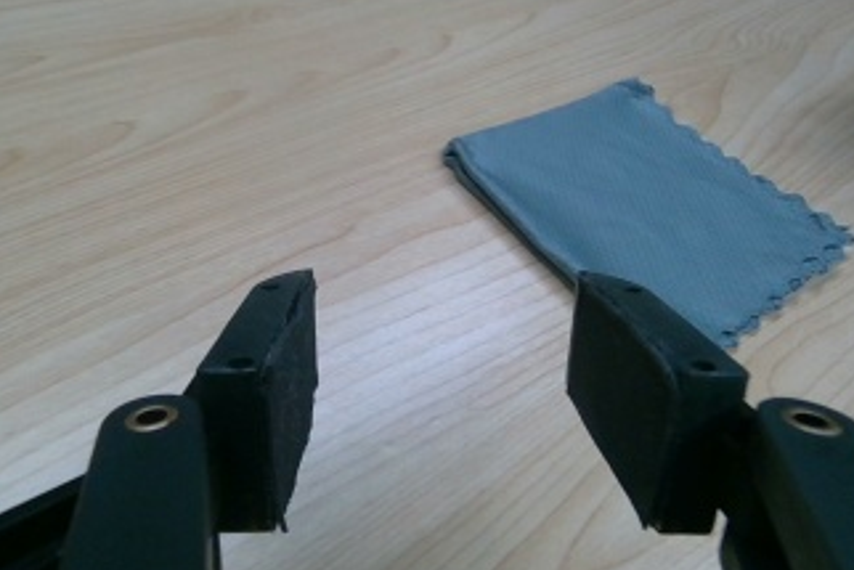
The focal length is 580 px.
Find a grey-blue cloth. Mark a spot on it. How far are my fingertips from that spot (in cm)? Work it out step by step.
Where the fingertips would meet: at (442, 317), depth ≈ 11.2 cm
Grey-blue cloth: at (621, 197), depth ≈ 23.5 cm
Forward = object depth - fingertip depth = 23.5 - 11.2 = 12.3 cm
Right of the fingertips ≈ 8.6 cm
Down from the fingertips ≈ -4.2 cm
Straight-line distance = √(forward² + right² + down²) = √(12.3² + 8.6² + (-4.2)²) = 15.6 cm
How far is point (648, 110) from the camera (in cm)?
27.4
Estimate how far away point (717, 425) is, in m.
0.07
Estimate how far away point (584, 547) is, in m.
0.15
